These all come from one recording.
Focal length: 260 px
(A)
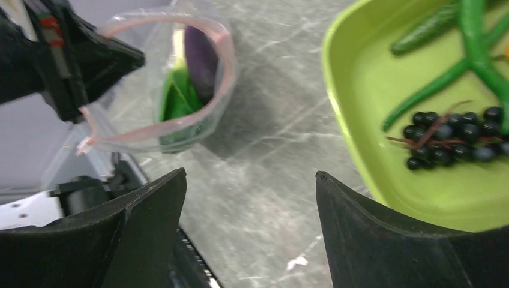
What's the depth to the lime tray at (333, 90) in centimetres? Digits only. 29
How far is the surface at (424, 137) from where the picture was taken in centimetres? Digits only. 29
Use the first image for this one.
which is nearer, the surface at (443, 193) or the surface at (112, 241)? surface at (112, 241)
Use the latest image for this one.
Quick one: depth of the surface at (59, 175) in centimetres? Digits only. 63
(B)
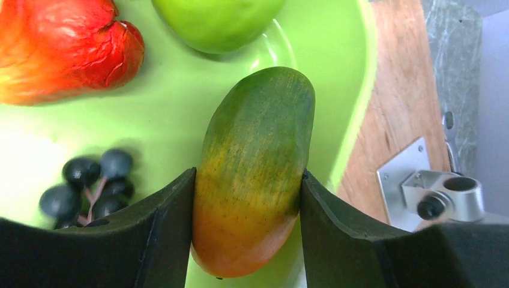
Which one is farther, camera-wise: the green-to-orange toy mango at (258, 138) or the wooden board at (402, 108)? wooden board
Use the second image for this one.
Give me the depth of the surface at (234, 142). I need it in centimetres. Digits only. 12
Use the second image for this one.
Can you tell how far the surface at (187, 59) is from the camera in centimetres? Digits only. 19
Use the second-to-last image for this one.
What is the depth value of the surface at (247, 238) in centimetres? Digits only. 40
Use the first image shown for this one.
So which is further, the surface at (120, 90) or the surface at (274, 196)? surface at (120, 90)
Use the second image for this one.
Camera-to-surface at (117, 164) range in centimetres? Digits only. 15
